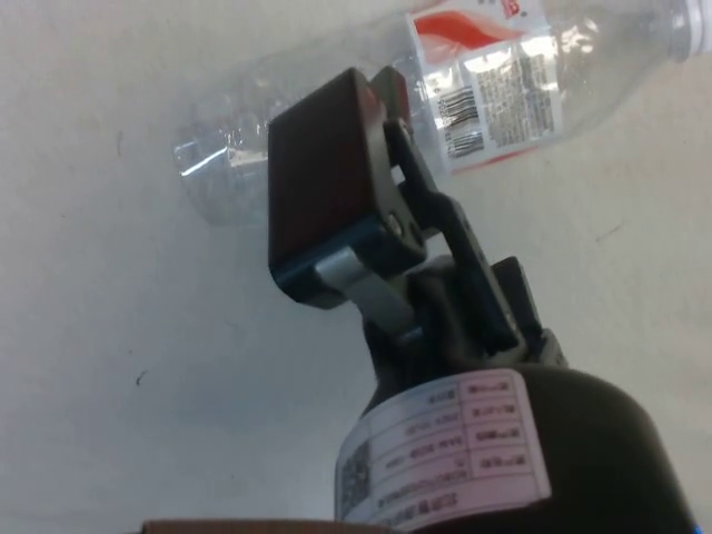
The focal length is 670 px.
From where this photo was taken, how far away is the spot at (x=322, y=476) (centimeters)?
52.0 cm.
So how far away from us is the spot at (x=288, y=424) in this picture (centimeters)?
47.6 cm.
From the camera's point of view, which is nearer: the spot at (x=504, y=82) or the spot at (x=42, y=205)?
The spot at (x=504, y=82).
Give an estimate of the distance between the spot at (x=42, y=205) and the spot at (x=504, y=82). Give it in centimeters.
23.8 cm.
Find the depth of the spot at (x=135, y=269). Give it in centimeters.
37.8 cm.
